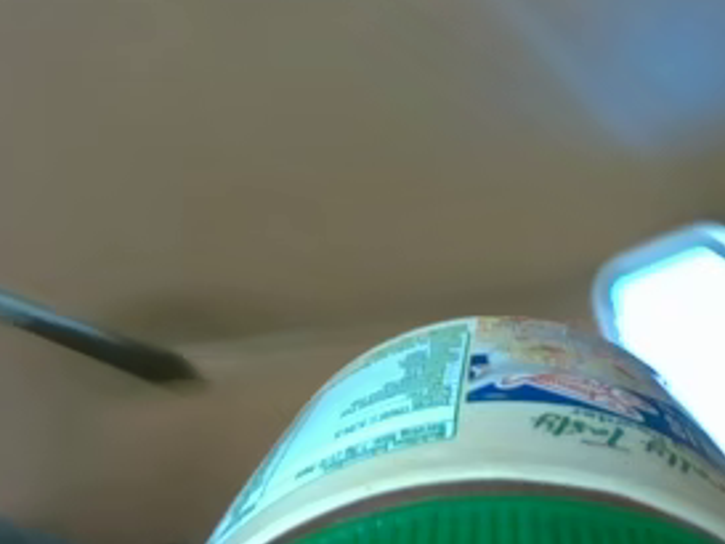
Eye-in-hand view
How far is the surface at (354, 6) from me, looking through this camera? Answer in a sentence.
The depth of the surface at (354, 6) is 36 cm.

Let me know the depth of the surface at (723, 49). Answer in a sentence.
The depth of the surface at (723, 49) is 33 cm.

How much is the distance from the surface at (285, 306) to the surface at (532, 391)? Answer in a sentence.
Taking depth into account, the surface at (285, 306) and the surface at (532, 391) are 61 cm apart.

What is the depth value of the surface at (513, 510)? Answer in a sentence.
The surface at (513, 510) sits 7 cm from the camera.

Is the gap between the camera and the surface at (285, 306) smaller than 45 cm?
no

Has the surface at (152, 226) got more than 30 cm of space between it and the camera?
yes

